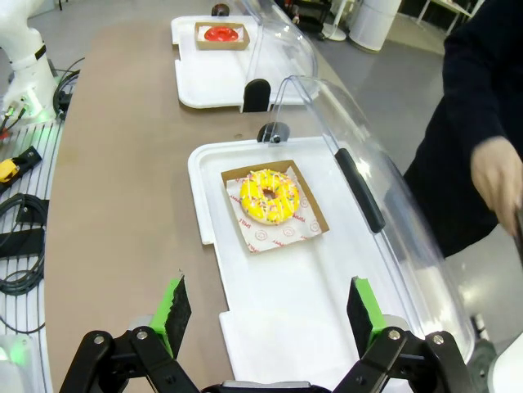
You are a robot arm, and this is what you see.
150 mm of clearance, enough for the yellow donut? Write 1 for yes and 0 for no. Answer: 1
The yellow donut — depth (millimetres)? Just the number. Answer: 438
